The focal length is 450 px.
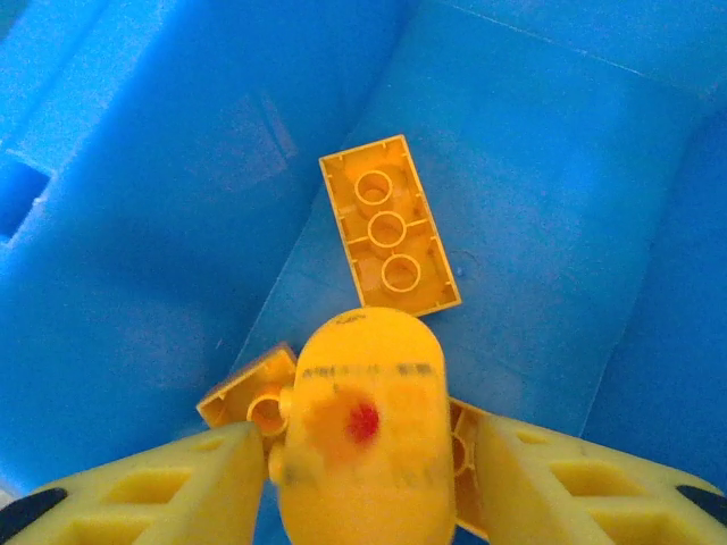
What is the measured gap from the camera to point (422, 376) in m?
0.083

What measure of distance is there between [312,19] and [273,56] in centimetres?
2.0

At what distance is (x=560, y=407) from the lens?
0.519 feet

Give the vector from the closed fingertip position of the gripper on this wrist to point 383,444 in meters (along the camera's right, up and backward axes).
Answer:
(0.002, 0.005, 0.015)

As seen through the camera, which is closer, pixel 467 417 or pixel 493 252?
pixel 467 417

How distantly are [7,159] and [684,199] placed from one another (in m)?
0.195

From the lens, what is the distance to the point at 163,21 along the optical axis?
0.236 feet

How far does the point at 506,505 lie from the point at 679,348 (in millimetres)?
88

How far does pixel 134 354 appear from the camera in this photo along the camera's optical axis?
10.2 centimetres

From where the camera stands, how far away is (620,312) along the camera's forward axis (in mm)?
164

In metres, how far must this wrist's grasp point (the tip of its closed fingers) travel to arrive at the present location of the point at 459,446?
0.052

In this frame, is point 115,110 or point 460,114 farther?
point 460,114

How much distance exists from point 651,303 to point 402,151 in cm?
10.2

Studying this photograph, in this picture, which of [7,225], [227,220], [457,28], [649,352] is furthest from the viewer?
[457,28]

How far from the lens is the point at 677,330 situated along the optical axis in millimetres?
133

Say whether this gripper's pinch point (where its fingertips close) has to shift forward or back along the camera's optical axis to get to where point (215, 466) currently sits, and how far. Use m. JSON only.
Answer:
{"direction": "back", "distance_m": 0.023}

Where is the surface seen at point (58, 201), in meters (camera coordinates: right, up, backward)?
(-0.047, 0.011, -0.067)

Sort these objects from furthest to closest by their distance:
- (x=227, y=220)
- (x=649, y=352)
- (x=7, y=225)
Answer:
1. (x=649, y=352)
2. (x=227, y=220)
3. (x=7, y=225)

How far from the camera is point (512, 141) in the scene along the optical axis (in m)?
0.181

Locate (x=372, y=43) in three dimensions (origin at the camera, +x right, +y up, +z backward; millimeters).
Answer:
(3, 86, -166)

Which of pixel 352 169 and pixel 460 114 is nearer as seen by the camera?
pixel 352 169

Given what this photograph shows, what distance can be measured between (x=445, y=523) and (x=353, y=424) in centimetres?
2.3

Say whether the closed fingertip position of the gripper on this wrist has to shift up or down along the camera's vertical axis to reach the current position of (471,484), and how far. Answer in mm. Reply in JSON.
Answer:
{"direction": "down", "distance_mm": 27}

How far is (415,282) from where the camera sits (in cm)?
15.1

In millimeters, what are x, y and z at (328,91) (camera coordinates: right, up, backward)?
(-12, 60, -146)

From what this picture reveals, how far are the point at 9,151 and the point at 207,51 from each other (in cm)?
3.8

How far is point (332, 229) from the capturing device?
175 millimetres
